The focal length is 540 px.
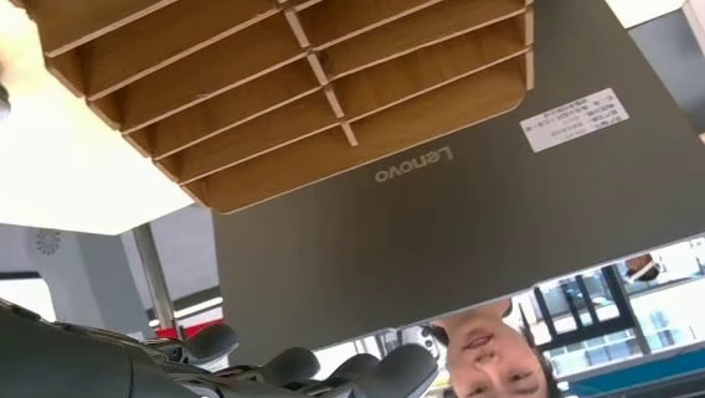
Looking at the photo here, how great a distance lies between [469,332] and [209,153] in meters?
0.686

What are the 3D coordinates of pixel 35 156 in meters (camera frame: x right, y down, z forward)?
(-0.289, -0.039, 0.463)

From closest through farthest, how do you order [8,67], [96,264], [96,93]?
[96,93]
[8,67]
[96,264]

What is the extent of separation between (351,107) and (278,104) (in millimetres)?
40

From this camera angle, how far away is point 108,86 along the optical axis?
23.3 cm

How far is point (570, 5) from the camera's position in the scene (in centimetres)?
43.4

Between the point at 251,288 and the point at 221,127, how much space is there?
0.181 meters

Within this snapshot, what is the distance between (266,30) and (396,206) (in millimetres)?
193

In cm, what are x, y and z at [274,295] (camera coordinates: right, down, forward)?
(-6.0, 7.5, 40.6)

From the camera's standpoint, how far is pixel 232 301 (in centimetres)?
41.5

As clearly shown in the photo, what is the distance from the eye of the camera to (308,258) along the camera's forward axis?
16.15 inches

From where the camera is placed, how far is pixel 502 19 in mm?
256

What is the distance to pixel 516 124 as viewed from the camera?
402 mm

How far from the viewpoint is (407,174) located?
41.4 cm

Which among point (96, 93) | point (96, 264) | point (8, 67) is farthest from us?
point (96, 264)

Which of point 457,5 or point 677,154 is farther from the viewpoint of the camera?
point 677,154

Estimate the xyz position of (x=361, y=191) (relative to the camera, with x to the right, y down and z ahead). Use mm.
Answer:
(6, -5, 421)

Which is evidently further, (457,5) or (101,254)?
(101,254)

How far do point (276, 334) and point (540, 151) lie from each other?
229 mm

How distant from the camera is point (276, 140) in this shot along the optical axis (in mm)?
286

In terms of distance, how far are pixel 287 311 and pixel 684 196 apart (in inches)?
10.59

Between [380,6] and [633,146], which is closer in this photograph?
[380,6]

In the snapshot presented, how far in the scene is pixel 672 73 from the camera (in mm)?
2665
